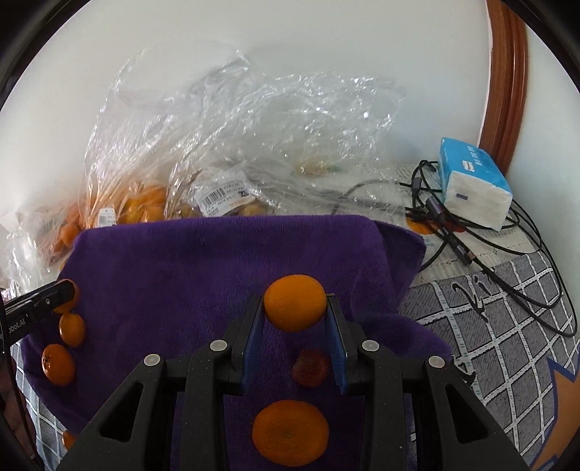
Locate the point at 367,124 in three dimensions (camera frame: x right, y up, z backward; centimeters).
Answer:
(7.7, 12.9, -20.0)

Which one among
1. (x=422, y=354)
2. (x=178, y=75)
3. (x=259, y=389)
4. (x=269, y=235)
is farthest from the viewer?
(x=178, y=75)

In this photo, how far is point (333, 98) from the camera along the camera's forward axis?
0.556ft

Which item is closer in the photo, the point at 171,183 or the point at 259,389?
the point at 259,389

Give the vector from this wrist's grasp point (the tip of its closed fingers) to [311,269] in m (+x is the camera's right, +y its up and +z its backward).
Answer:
(0.012, 0.019, -0.040)

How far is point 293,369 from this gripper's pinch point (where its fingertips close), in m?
0.04

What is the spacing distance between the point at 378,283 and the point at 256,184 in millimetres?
140

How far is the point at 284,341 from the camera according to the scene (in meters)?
0.14

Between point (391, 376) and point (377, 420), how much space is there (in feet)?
0.06

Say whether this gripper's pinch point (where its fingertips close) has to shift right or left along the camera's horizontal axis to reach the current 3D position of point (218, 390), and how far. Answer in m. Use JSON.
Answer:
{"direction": "left", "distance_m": 0.026}

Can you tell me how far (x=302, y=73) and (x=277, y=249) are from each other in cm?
22.7

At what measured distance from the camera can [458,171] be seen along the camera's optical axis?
18.5cm

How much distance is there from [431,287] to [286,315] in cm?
12.4

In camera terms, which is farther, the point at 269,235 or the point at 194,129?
the point at 194,129

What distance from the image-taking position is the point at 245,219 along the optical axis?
0.571ft

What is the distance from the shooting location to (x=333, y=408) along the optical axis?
10.4 cm

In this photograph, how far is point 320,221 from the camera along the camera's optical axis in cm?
16.6

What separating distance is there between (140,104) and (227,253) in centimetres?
22.3

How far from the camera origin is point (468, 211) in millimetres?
200

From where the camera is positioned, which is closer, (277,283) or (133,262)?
(277,283)

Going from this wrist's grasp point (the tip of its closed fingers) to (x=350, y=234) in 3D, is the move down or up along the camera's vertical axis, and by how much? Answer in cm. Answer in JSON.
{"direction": "up", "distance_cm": 4.6}

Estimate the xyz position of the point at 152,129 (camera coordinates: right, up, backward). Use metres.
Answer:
(-0.180, 0.149, -0.212)

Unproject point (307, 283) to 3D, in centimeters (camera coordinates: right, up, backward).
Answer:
(0.7, -1.9, -11.1)

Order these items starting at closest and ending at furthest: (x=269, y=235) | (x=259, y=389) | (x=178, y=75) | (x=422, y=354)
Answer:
(x=422, y=354) < (x=259, y=389) < (x=269, y=235) < (x=178, y=75)

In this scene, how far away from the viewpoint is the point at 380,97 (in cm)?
18.6

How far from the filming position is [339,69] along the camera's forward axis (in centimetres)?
21.8

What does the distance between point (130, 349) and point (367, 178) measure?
0.29 m
